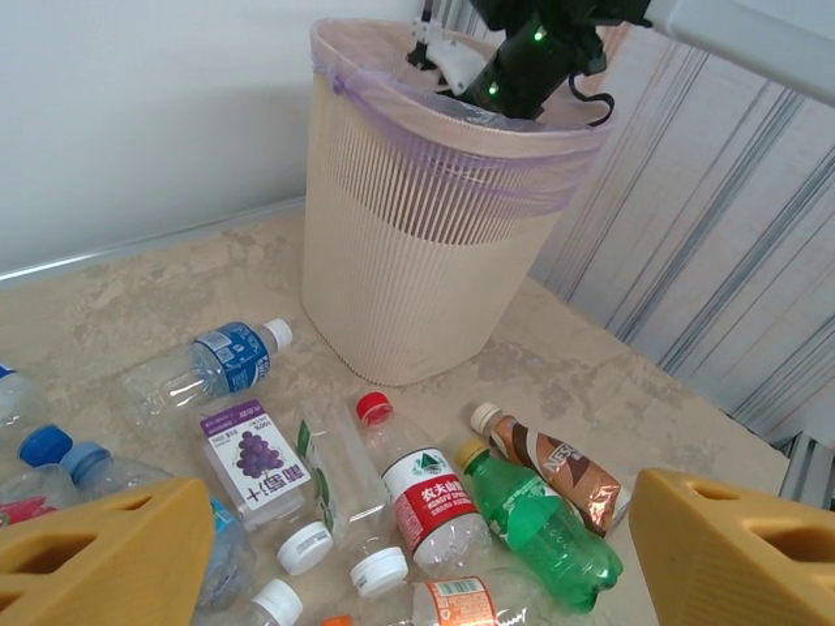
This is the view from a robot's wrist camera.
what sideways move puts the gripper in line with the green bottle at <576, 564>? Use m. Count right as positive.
+0.128
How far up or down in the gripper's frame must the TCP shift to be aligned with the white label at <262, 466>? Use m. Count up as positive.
-0.216
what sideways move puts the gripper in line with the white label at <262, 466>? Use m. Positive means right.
-0.121
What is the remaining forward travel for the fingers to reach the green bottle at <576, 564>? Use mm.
203
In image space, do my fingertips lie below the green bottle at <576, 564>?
no
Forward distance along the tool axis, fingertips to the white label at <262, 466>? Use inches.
9.3
